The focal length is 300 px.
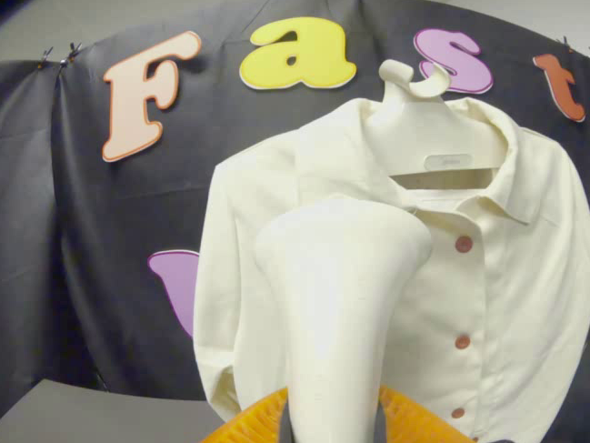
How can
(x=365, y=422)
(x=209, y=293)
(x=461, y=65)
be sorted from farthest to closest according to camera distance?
(x=461, y=65)
(x=209, y=293)
(x=365, y=422)

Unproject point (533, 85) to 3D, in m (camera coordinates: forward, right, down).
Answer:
(0.532, 0.612, -0.473)

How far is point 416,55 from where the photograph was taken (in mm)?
544

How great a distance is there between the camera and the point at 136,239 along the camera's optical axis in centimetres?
58.9

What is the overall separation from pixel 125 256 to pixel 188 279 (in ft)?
0.555

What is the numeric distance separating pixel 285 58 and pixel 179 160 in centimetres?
32.5

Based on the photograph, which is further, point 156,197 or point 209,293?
point 156,197

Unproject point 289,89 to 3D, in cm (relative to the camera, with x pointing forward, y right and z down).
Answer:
(55.3, -2.0, -30.9)

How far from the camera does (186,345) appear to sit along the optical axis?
24.23 inches

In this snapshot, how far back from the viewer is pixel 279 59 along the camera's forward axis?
0.546m

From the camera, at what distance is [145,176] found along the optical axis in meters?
0.570

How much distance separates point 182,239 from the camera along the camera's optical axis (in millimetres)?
586

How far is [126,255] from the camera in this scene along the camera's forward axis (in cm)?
59.4

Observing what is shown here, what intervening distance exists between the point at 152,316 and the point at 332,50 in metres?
0.785

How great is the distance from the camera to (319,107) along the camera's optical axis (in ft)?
1.822

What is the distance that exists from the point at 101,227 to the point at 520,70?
3.759 ft

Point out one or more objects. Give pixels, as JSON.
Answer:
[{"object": "cream button-up shirt", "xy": [520, 286]}, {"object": "pale hanger", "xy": [425, 127]}, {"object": "grey tabletop", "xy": [111, 437]}, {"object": "cream garment steamer", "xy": [338, 305]}]

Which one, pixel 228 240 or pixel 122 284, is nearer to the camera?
pixel 228 240
